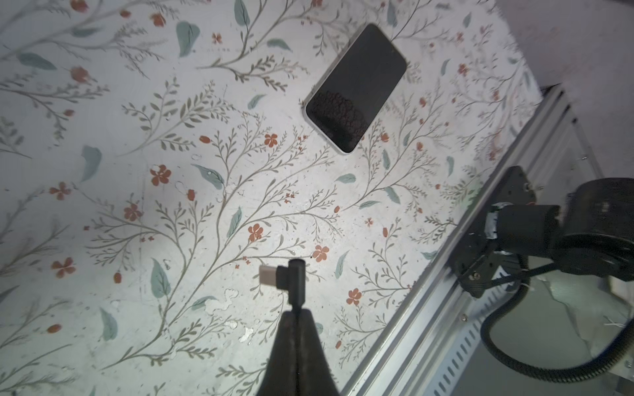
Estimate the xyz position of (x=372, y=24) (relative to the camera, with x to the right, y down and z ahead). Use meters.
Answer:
(0.082, -0.187, 0.257)

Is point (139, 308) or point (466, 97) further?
point (466, 97)

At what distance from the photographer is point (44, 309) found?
0.162 metres

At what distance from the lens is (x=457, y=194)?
29.9 cm

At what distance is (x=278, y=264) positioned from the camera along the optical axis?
0.708 ft

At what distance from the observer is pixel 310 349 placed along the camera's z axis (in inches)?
2.73

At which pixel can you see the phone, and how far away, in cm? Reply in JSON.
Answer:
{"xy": [357, 87], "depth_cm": 24.4}

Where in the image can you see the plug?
(286, 277)

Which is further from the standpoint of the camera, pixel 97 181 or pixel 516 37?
pixel 516 37

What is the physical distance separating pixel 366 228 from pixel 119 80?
10.32 inches

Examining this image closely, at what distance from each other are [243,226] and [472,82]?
14.23 inches

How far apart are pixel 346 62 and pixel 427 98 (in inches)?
4.80

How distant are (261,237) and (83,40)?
20.6cm

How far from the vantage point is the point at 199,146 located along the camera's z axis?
7.80 inches

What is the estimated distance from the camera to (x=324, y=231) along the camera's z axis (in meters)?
0.233

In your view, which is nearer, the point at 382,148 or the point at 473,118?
the point at 382,148

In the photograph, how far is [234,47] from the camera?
210mm

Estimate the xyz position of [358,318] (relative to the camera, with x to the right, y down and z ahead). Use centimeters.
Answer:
(6.2, 12.7, 24.3)

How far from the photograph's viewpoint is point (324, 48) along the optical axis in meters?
0.240
